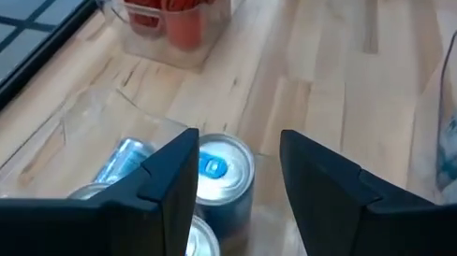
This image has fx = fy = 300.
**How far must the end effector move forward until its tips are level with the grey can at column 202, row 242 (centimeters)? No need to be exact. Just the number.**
3

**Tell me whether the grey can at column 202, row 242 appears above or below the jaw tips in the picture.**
below

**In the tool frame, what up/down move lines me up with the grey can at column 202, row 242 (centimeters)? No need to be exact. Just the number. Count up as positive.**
-8

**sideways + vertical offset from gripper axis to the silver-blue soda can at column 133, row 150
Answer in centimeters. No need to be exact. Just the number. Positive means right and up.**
[-9, -10]

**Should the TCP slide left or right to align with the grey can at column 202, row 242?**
left

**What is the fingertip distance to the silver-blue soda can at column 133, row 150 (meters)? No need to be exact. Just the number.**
0.22

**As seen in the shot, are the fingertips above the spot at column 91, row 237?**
yes

